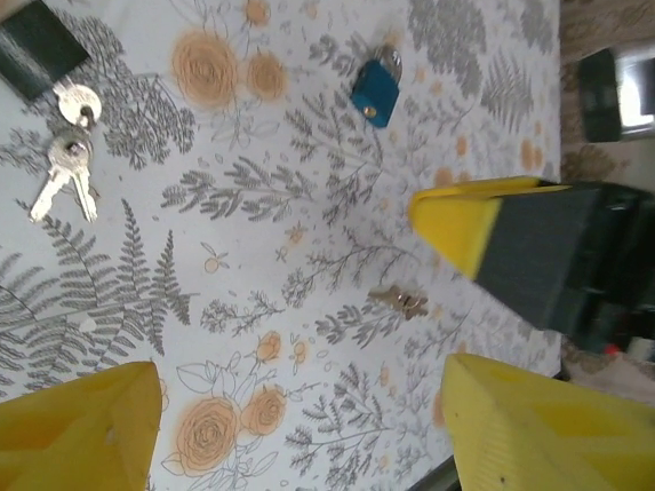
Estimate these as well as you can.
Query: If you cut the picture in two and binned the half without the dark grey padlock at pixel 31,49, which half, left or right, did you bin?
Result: right
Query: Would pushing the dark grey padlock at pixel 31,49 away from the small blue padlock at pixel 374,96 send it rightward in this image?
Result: no
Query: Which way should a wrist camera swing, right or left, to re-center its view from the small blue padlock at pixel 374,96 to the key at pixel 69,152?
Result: left
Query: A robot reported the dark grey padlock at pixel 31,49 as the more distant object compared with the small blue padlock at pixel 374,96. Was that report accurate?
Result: no
